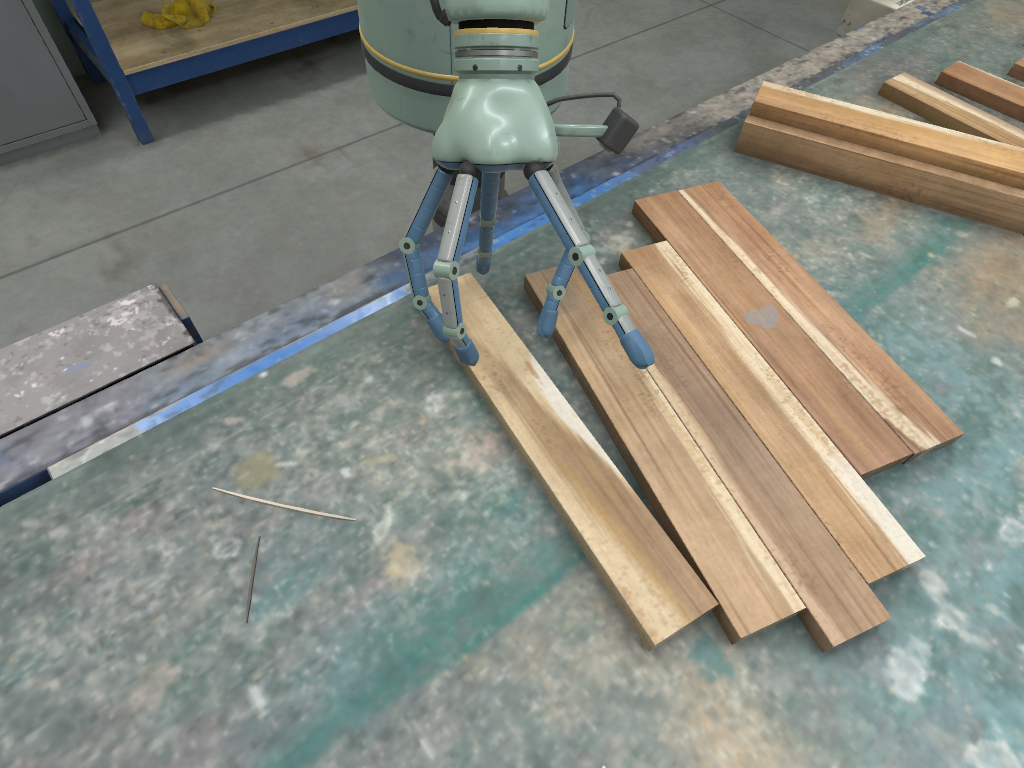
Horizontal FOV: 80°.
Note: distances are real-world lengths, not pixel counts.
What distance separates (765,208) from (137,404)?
0.74 m

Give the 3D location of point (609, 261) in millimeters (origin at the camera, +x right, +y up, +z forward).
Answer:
(112, 141, 708)

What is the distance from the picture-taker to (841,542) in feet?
1.62

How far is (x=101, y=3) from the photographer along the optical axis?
87.64 inches

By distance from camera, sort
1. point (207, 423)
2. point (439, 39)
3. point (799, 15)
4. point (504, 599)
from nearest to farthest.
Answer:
point (504, 599), point (207, 423), point (439, 39), point (799, 15)

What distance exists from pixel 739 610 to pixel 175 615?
420 mm

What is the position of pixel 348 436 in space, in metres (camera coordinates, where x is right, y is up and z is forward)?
(-0.148, -0.047, 0.555)

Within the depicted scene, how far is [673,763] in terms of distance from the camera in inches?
16.33

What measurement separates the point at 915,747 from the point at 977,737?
0.05 meters

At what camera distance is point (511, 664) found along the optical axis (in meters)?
0.45

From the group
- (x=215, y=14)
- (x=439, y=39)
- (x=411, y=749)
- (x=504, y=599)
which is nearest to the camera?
(x=411, y=749)

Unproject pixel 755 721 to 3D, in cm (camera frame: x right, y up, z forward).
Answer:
(17.1, -23.7, 43.2)

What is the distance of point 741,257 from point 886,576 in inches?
14.18

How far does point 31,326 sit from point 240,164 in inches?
32.70

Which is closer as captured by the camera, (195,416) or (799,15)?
(195,416)

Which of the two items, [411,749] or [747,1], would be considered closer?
[411,749]

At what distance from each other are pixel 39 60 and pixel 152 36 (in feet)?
1.16

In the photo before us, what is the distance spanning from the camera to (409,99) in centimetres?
80.1

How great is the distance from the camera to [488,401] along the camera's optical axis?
0.57 m

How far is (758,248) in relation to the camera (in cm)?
70.2

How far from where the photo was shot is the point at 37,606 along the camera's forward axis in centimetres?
45.7

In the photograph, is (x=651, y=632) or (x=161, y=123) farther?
(x=161, y=123)

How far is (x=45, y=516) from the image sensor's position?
0.50m
